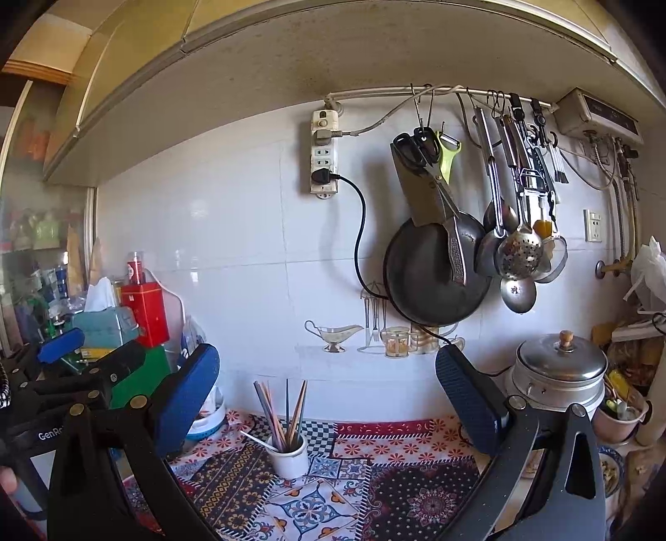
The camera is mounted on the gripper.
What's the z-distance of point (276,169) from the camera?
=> Approx. 55.8 centimetres
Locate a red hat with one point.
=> Red hat not visible
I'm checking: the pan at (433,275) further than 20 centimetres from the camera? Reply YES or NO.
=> YES
